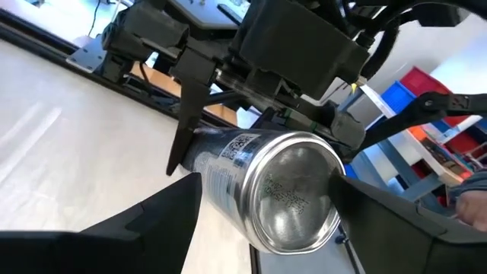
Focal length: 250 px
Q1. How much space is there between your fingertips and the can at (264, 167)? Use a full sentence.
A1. The distance separating the can at (264, 167) from the fingertips is 1.6 cm.

